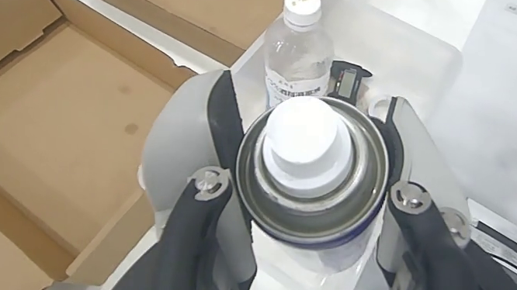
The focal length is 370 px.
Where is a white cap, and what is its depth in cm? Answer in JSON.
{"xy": [307, 139], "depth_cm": 9.8}
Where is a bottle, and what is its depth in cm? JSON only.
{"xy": [296, 43], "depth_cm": 31.7}
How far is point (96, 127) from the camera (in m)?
0.424
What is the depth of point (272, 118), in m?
0.101
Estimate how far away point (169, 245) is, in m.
0.081
